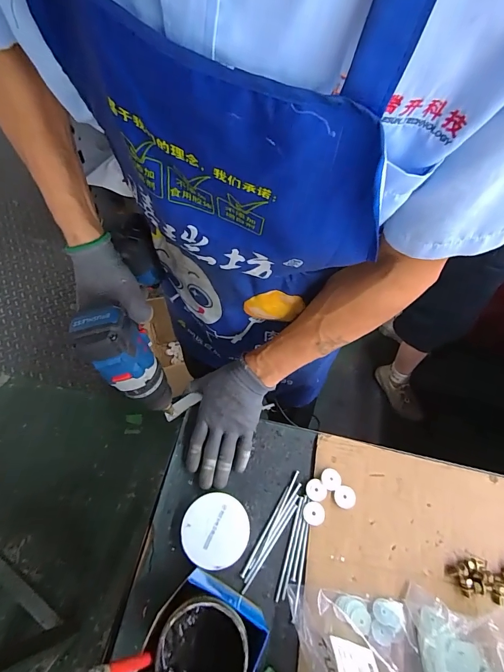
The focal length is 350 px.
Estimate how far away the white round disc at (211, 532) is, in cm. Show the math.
Opposite edges: (215, 492), (215, 571)
Physical size ≈ 10.2 cm
Apparent size = 571 - 492 = 79 px
Distance = focal length * physical size / apparent size = 350 * 10.2 / 79 = 45.2 cm
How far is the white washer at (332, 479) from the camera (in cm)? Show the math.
Opposite edges: (323, 470), (338, 487)
Physical size ≈ 3.2 cm
Apparent size = sqrt((338 - 323)^2 + (487 - 470)^2) = 23 px
Distance = focal length * physical size / apparent size = 350 * 3.2 / 23 = 48.7 cm
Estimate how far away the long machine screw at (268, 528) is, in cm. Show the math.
Opposite edges: (298, 482), (244, 582)
Physical size ≈ 15.1 cm
Apparent size = sqrt((298 - 244)^2 + (582 - 482)^2) = 114 px
Distance = focal length * physical size / apparent size = 350 * 15.1 / 114 = 46.4 cm
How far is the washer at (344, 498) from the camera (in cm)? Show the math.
Opposite edges: (344, 485), (344, 509)
Physical size ≈ 3.3 cm
Apparent size = 509 - 485 = 24 px
Distance = focal length * physical size / apparent size = 350 * 3.3 / 24 = 48.1 cm
